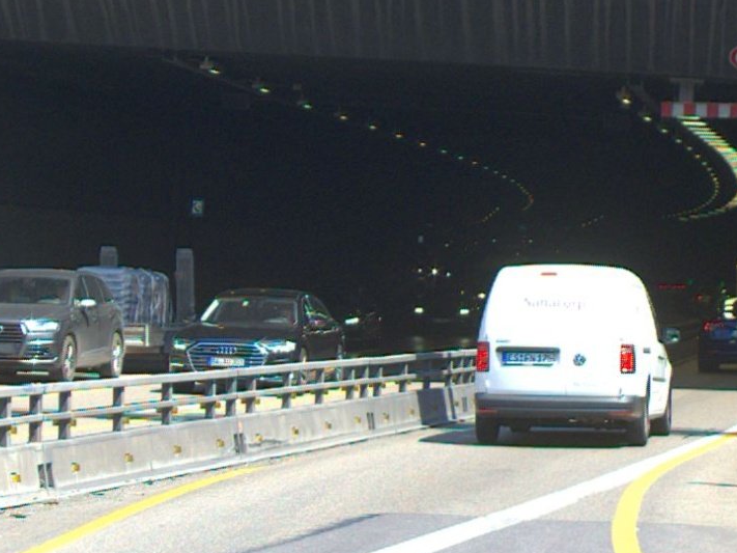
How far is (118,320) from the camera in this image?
54.2m

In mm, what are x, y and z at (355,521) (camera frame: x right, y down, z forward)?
(-85, 1578, 23126)

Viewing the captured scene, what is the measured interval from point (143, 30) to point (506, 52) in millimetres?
6321

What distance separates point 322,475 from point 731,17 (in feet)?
109

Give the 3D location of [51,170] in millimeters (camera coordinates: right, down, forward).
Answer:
(-6973, -2312, 77942)

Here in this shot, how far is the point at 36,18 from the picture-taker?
6209cm

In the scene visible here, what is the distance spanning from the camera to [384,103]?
78.7m

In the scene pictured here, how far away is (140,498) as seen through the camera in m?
24.8

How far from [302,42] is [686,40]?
21.7 ft

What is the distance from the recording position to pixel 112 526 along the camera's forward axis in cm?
2204

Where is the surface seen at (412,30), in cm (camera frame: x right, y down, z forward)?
(74, -418, 6119)

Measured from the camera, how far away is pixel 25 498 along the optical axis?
23.9m

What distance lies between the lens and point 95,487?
25439mm

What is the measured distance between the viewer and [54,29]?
205 ft

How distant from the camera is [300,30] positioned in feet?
202
